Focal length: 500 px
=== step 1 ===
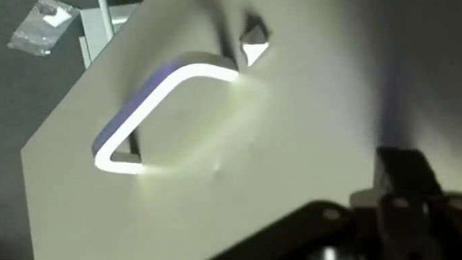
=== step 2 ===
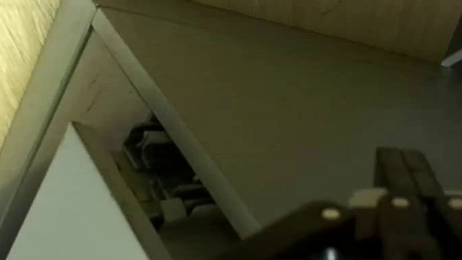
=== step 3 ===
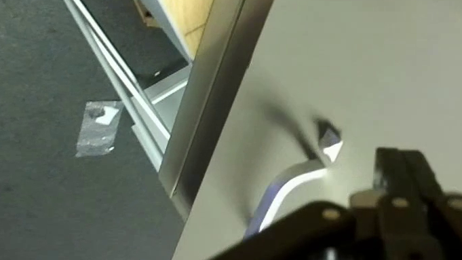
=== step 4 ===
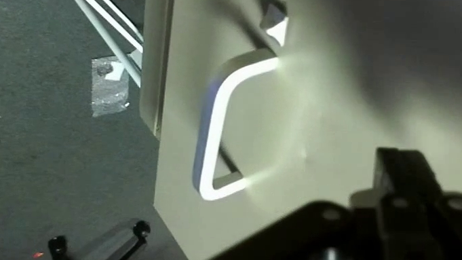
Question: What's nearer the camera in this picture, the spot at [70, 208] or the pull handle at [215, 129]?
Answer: The pull handle at [215, 129]

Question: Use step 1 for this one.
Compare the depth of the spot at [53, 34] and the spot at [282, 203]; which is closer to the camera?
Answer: The spot at [282, 203]

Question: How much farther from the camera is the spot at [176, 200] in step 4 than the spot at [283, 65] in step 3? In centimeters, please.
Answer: 9.3 cm

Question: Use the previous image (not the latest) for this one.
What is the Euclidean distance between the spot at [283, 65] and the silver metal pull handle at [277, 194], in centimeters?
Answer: About 8.3 cm

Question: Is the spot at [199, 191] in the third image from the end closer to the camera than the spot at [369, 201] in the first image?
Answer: No

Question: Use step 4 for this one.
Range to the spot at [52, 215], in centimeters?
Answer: About 218.2 cm

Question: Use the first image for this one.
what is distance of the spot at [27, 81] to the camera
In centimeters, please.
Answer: About 198.6 cm

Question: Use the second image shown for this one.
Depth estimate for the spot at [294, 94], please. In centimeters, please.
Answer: About 37.8 cm

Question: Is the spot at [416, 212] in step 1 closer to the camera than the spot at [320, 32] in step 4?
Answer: Yes

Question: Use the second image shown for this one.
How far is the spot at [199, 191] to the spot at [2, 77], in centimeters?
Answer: About 19.8 cm

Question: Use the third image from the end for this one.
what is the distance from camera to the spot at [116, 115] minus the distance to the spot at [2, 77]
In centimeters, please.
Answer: About -6.3 cm

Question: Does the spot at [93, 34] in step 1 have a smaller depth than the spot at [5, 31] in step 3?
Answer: No

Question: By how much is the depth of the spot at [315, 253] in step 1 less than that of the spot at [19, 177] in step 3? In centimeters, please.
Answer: 177.6 cm

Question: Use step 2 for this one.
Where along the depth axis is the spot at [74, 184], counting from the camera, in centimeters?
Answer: About 24.9 cm

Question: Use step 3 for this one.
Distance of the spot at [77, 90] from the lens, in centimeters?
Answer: About 173.9 cm

